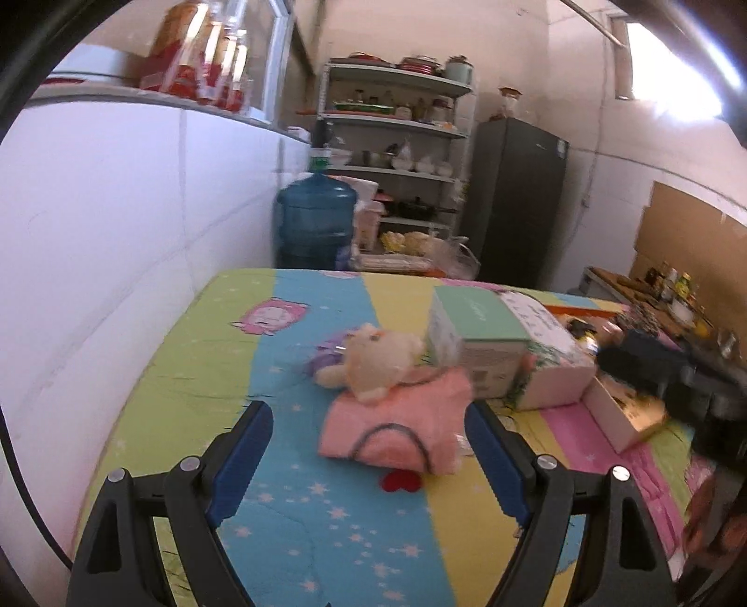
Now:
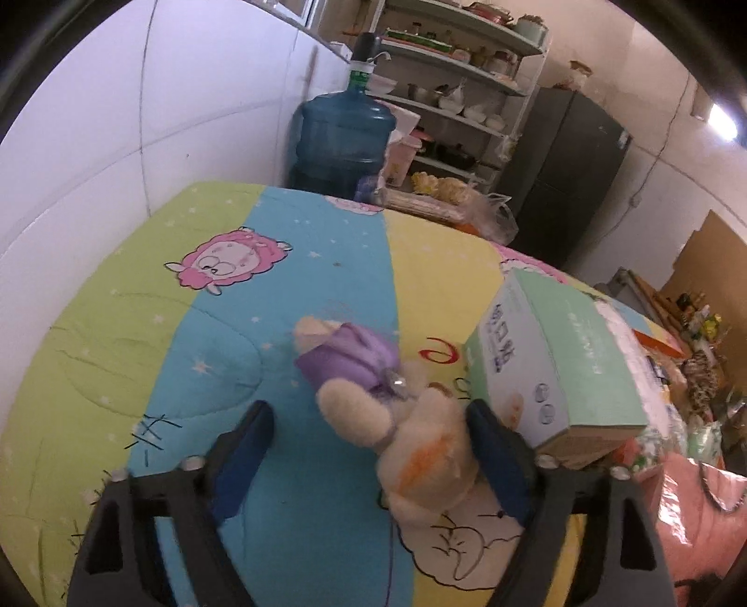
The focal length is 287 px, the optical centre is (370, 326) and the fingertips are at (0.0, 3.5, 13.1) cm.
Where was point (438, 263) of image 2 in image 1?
[401, 299]
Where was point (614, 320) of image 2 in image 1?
[519, 300]
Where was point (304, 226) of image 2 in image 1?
[311, 291]
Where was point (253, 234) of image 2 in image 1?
[281, 300]
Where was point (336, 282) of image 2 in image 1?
[341, 321]
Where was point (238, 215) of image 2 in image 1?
[266, 290]
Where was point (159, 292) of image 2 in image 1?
[231, 338]
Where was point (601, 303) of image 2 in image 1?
[511, 293]
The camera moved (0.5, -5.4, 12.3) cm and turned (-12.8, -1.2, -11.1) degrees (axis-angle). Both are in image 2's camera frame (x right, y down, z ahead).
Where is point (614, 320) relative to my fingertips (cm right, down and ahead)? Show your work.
Match in image 1: (519, 300)
Lens distortion: too large to triangulate
Depth ≈ 15.1 cm
Right of the camera ≈ 17.6 cm
Down from the camera ≈ -0.5 cm
Offset = (right, down, depth) − fingertips = (17.6, -0.5, 15.1) − (0.0, 3.5, 13.1) = (17.6, -4.0, 2.0) cm
If I closed now, would that point be between the fingertips? no
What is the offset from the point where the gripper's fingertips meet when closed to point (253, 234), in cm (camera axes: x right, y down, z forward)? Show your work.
Match in image 1: (281, 300)
Lens distortion: too large to triangulate
Depth ≈ 21.0 cm
Right of the camera ≈ -9.5 cm
Down from the camera ≈ -7.5 cm
Offset = (right, down, depth) − fingertips = (-9.5, -7.5, 21.0) − (0.0, 3.5, 13.1) = (-9.5, -11.0, 7.9) cm
If I closed now, would that point be between the fingertips? no
